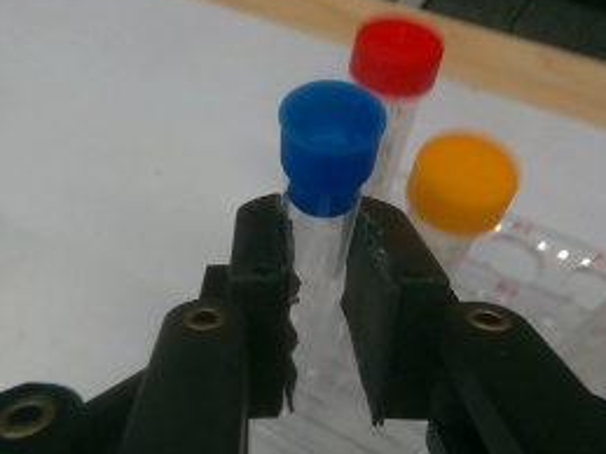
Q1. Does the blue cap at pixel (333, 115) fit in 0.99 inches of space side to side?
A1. Yes

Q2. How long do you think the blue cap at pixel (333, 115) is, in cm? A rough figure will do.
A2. The real-world length of the blue cap at pixel (333, 115) comes to approximately 2 centimetres.

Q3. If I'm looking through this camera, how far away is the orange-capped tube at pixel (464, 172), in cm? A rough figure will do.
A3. Seen from the camera, the orange-capped tube at pixel (464, 172) lies at a depth of 10 centimetres.

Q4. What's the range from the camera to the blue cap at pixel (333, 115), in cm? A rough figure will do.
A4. The depth of the blue cap at pixel (333, 115) is 6 centimetres.

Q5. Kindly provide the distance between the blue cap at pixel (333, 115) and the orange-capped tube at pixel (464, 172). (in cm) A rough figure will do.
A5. The distance separating the blue cap at pixel (333, 115) and the orange-capped tube at pixel (464, 172) is roughly 5 centimetres.

